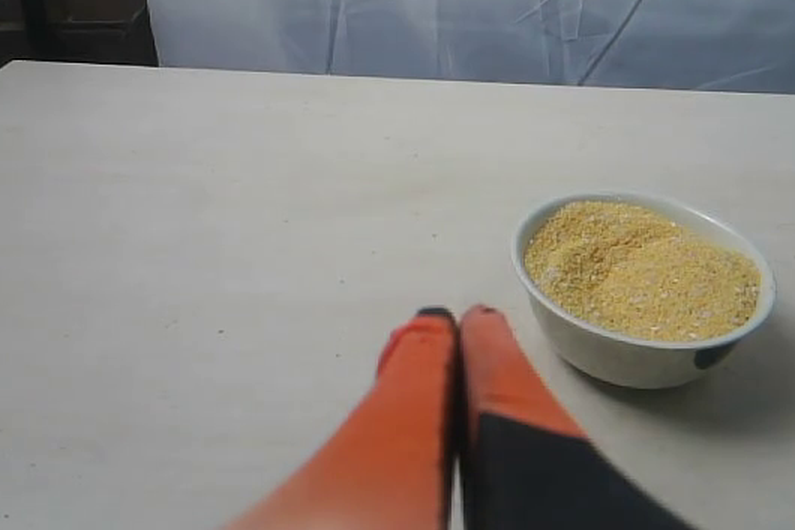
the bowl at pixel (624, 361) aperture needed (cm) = 12
